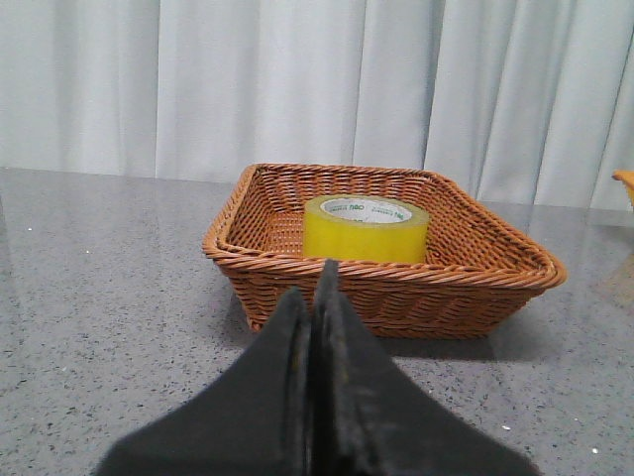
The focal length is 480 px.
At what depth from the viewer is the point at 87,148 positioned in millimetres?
783

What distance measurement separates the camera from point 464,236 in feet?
1.500

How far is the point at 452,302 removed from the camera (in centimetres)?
31.5

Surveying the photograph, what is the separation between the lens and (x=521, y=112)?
77.0cm

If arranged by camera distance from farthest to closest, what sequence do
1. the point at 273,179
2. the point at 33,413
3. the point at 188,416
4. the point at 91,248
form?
the point at 273,179
the point at 91,248
the point at 33,413
the point at 188,416

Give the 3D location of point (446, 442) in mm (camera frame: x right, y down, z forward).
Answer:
(16, 28, 61)

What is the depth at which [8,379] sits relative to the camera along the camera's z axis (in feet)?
0.904

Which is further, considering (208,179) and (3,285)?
(208,179)

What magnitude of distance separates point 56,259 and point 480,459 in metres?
0.467

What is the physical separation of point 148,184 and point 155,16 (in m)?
0.249

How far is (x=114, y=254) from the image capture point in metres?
0.471

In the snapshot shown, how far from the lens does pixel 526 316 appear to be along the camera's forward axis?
40.1cm

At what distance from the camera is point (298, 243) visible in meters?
0.504

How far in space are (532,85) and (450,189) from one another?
33.8 centimetres

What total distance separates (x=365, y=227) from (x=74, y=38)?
1.955 feet

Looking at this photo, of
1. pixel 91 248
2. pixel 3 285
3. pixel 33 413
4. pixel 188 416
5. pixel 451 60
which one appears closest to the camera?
pixel 188 416

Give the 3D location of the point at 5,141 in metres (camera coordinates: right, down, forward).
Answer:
(-0.494, -0.118, 0.775)

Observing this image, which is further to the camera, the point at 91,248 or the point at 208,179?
the point at 208,179

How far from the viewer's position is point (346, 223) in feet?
1.271

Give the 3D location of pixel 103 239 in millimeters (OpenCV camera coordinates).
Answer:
(-223, 24, 509)

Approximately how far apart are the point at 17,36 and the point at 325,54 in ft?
1.504

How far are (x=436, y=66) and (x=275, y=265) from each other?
0.561m
